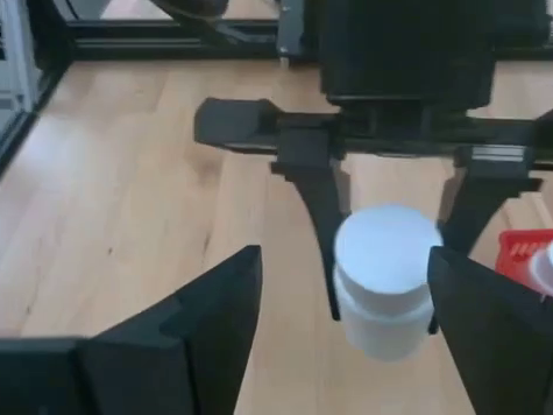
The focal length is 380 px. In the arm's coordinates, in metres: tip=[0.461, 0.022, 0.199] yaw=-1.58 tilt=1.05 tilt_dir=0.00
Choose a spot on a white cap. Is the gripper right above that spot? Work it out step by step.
White cap: at (387, 234)
Going straight down, the gripper lands at: (338, 309)
Gap right in the image ≈ 0.017 m
Gap up in the image ≈ 0.021 m
Image right, in the arm's axes = (cos(yaw), sin(yaw)) = (cos(-1.58), sin(-1.58)) = (-0.009, -1.000)
Image up, in the arm's axes = (-sin(yaw), cos(yaw)) = (1.000, -0.009)
Move = gap right × image right + gap up × image up = 0.017 × (-0.009, -1.000) + 0.021 × (1.000, -0.009) = (0.021, -0.017) m
Target = tip + move = (0.461, 0.022) + (0.021, -0.017) = (0.482, 0.005) m
Distance to move = √(0.021² + (-0.017)²) = 0.027 m
Lined up (within 0.02 m)? 0.027 ≥ 0.02, so no
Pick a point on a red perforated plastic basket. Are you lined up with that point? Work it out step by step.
Red perforated plastic basket: at (522, 241)
Going straight down, the gripper lands at: (338, 309)
Gap right in the image ≈ 0.159 m
Gap up in the image ≈ 0.113 m
Image right, in the arm's axes = (cos(yaw), sin(yaw)) = (cos(-1.58), sin(-1.58)) = (-0.009, -1.000)
Image up, in the arm's axes = (-sin(yaw), cos(yaw)) = (1.000, -0.009)
Move = gap right × image right + gap up × image up = 0.159 × (-0.009, -1.000) + 0.113 × (1.000, -0.009) = (0.112, -0.160) m
Target = tip + move = (0.461, 0.022) + (0.112, -0.160) = (0.573, -0.138) m
Distance to move = √(0.112² + (-0.160)²) = 0.195 m
Lined up (within 0.02 m)? 0.195 ≥ 0.02, so no
